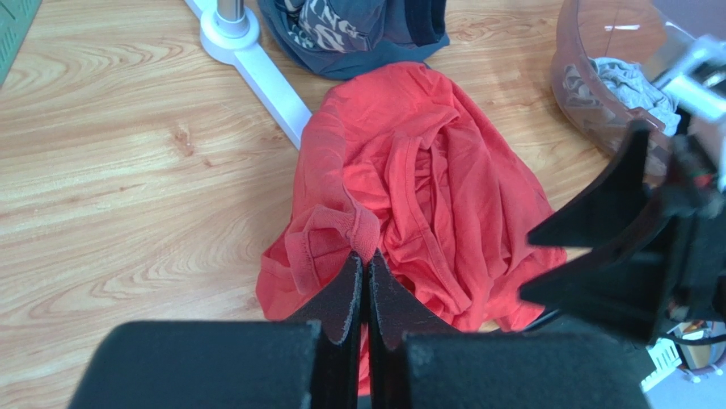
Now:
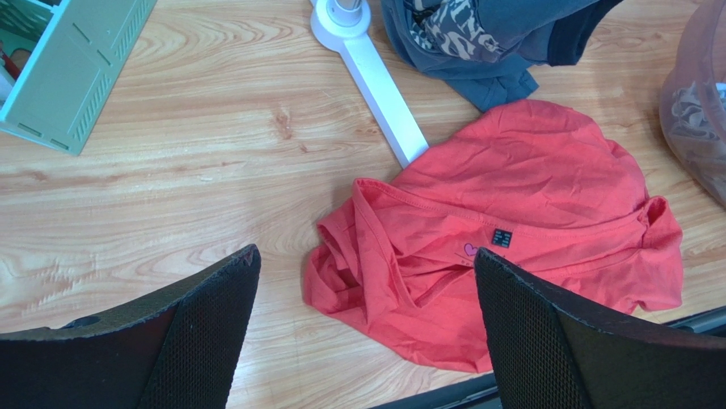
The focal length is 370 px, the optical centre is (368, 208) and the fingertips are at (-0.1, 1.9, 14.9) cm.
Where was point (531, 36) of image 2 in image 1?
[389, 18]
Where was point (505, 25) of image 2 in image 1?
[352, 8]
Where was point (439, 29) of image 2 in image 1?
[308, 24]
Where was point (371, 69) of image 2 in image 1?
[267, 77]
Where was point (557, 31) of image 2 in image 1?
[409, 11]
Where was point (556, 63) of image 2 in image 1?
[421, 43]
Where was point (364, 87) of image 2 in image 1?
[262, 95]
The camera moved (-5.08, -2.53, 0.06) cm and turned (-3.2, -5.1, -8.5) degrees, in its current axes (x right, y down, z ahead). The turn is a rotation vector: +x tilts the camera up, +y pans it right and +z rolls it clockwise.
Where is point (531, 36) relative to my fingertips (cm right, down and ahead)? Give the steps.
Same point in image 1: (389, 18)
Lens distortion: small
With the camera's turn undone = (389, 18) rotated by (3.2, 5.1, 8.5) degrees = (454, -4)
Parallax in x = 454 - 531 = -77 px
Pixels from centre = 454 - 368 = 86 px
Depth = (focal length * move right - pixels from centre * move ahead) / parallax = (370 * (-5.08) - 86 * 0.06) / (-77) = (-1879.6 - 5.16) / (-77) = -1884.76 / (-77) = 24.5 cm
Right of the camera ~ 11.0 cm
Down from the camera ~ -11.5 cm
From the fingertips = (right, down, depth) - fingertips = (11.0, -11.5, 24.5) - (-0.1, 1.9, 14.9) = (11.1, -13.4, 9.6) cm
Between the fingers? no
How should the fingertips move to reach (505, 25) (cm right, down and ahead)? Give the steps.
Same point in image 1: (352, 8)
Lens distortion: small
With the camera's turn undone = (352, 8) rotated by (3.2, 5.1, 8.5) degrees = (417, -18)
Parallax in x = 417 - 505 = -88 px
Pixels from centre = 417 - 368 = 49 px
Depth = (focal length * move right - pixels from centre * move ahead) / parallax = (370 * (-5.08) - 49 * 0.06) / (-88) = (-1879.6 - 2.94) / (-88) = -1882.54 / (-88) = 21.4 cm
Right of the camera = (x - centre x) * depth / focal length = (505 - 368) * 21.4 / 370 = 7.9 cm
Down from the camera = (y - centre y) * depth / focal length = (25 - 208) * 21.4 / 370 = -10.6 cm
From the fingertips = (right, down, depth) - fingertips = (7.9, -10.6, 21.4) - (-0.1, 1.9, 14.9) = (8.0, -12.5, 6.5) cm
Between the fingers? no
